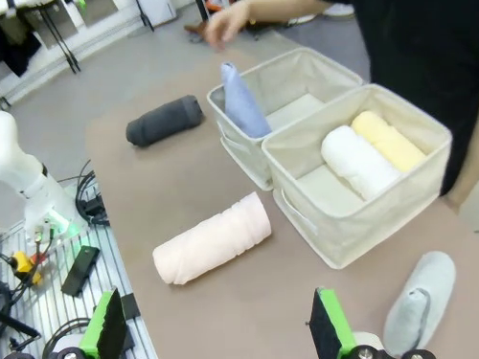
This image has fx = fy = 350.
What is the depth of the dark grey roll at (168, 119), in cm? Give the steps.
True span ~ 20.5 cm
Edges: (126, 137), (199, 107)
Span in the image = sqrt((199 - 126)**2 + (137 - 107)**2) = 79 px
Distance from the camera = focal length * true span / span in the image = 350 * 20.5 / 79 = 90.8 cm
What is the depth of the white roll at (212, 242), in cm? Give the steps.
True span ~ 21.1 cm
Edges: (159, 273), (265, 212)
Span in the image = sqrt((265 - 159)**2 + (273 - 212)**2) = 122 px
Distance from the camera = focal length * true span / span in the image = 350 * 21.1 / 122 = 60.5 cm
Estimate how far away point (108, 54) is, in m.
3.678
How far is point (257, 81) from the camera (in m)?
0.773
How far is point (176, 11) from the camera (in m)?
3.914
